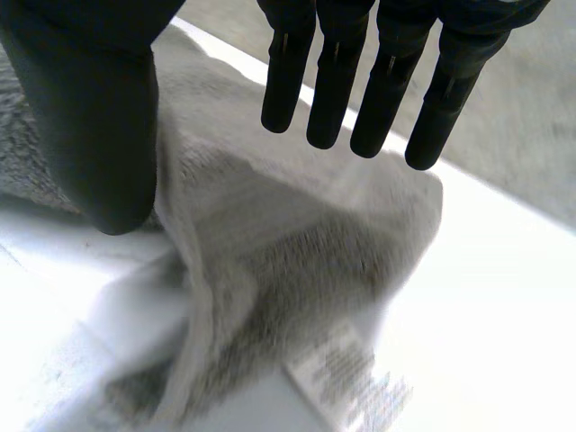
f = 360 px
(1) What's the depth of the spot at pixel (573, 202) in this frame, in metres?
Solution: Around 0.493 m.
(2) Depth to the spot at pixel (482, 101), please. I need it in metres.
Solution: 0.508 m, roughly.
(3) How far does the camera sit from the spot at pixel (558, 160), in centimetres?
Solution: Somewhere near 48.6 cm.
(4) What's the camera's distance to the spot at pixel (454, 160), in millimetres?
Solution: That's 549 mm.
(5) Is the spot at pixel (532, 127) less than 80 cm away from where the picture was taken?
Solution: yes
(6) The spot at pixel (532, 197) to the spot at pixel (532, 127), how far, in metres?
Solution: About 0.102 m.
